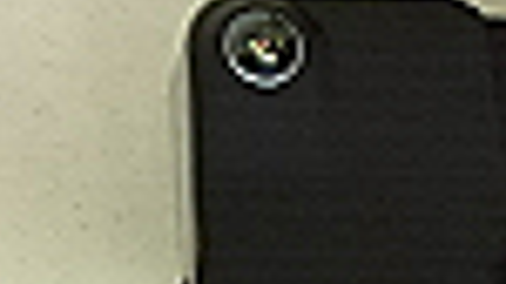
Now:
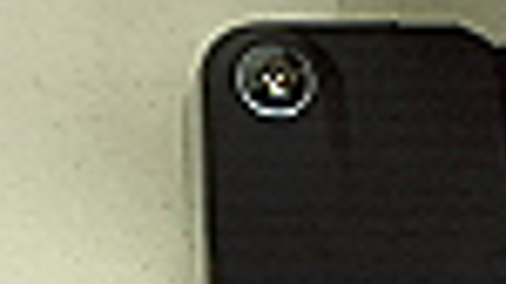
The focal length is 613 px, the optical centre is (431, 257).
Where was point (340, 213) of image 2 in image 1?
[330, 184]
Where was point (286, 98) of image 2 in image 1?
[274, 64]
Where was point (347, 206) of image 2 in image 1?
[337, 177]
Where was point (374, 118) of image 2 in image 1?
[365, 88]
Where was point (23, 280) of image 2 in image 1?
[7, 251]
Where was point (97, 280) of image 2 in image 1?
[83, 252]
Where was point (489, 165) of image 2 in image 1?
[481, 138]
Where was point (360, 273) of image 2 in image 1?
[350, 246]
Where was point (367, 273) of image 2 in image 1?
[357, 246]
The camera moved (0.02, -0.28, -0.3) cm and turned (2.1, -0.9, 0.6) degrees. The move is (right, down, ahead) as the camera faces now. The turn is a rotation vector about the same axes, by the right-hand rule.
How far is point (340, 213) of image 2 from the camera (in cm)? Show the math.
Same point in image 1: (330, 184)
Lens distortion: small
With the camera's turn undone = (330, 184) rotated by (-2.1, 0.9, -0.6) degrees = (340, 208)
Parallax in y = 208 - 213 = -5 px, too small to triangulate
Depth by eye: about 42.7 cm
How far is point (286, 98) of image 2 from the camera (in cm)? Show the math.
Same point in image 1: (274, 64)
Lens distortion: small
With the camera's turn undone = (274, 64) rotated by (-2.1, 0.9, -0.6) degrees = (284, 91)
Parallax in y = 91 - 98 = -7 px, too small to triangulate
Depth by eye: about 43.2 cm
